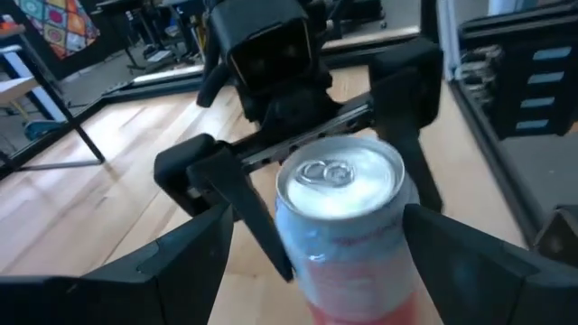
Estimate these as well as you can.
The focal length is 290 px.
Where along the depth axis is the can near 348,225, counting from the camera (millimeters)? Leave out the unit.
103
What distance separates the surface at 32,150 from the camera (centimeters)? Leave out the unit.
55.4
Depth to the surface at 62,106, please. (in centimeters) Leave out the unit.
41.1
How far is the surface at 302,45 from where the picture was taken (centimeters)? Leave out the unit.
16.5
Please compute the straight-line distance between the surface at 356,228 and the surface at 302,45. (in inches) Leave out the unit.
4.4
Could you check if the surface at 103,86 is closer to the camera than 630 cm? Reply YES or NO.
YES
